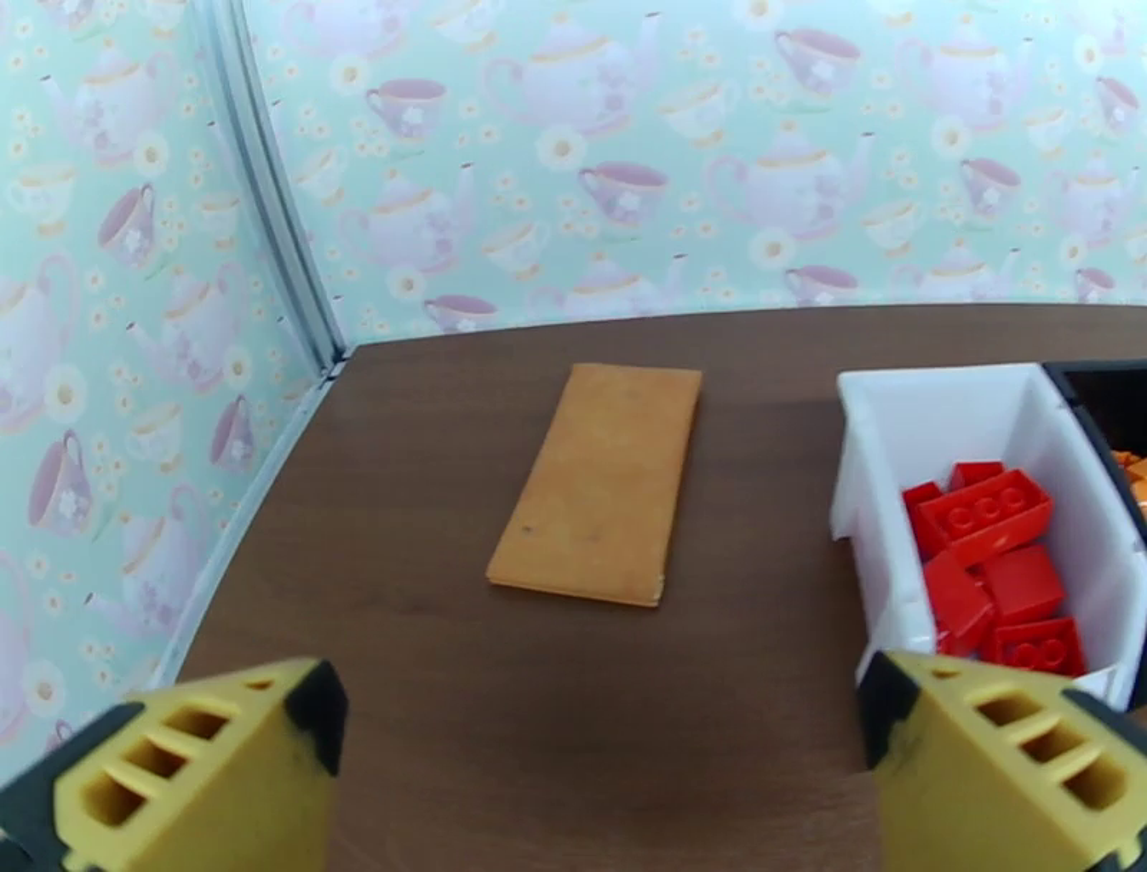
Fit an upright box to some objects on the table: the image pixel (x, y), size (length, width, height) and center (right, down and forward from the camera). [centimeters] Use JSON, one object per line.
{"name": "orange folded cloth", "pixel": [594, 515], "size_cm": [16.1, 8.5, 2.2], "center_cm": [2.1, 1.9, 33.8]}

